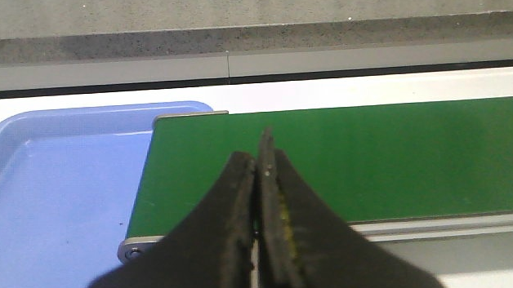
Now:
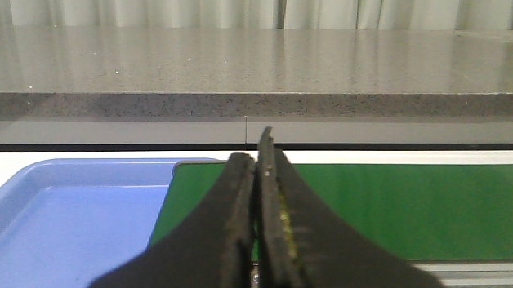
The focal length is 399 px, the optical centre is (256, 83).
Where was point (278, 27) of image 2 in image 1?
out of view
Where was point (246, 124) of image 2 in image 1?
[227, 59]
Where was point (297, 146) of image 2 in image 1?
[280, 77]
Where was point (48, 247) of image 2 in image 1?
[35, 208]
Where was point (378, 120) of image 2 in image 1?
[365, 47]
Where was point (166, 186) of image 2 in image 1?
[149, 132]
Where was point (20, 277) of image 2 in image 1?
[9, 243]
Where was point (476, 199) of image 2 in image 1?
[460, 142]
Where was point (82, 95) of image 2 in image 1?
[48, 38]
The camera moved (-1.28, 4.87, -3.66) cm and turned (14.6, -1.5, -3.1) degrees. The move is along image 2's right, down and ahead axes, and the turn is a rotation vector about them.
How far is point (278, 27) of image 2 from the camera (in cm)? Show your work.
Same point in image 1: out of view, so can't triangulate
Depth by eye ~ 114.5 cm
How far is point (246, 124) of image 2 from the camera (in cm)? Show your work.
Same point in image 1: (227, 59)
Lens distortion: small
Without the rotation = (227, 59) rotated by (-14.6, 1.5, 3.1) degrees = (236, 160)
Shift in y = 160 - 124 = 36 px
Pixels from centre = 160 - 83 = 77 px
Depth = (focal length * move down - pixels from centre * move ahead) / shift = (399 * 4.87 - 77 * (-3.66)) / 36 = (1943.13 - (-281.82)) / 36 = 2224.95 / 36 = 61.8 cm
